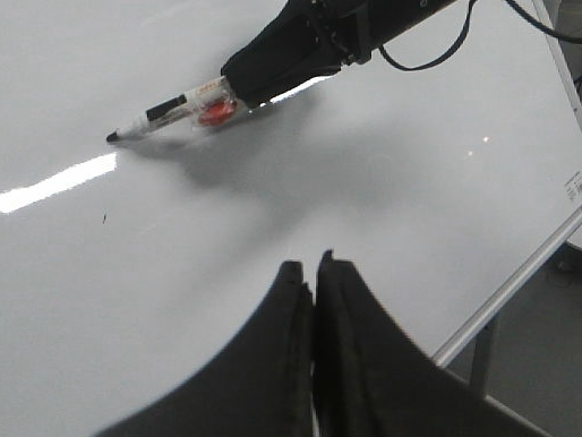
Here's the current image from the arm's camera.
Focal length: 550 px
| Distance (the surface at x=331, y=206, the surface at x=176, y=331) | 6.3 inches |
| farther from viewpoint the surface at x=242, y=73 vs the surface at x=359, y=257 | The surface at x=359, y=257 |
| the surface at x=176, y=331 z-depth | 15.8 inches |
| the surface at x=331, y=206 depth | 18.5 inches |
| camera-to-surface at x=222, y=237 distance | 16.6 inches |
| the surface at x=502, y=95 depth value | 23.8 inches |
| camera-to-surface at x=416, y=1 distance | 13.1 inches |
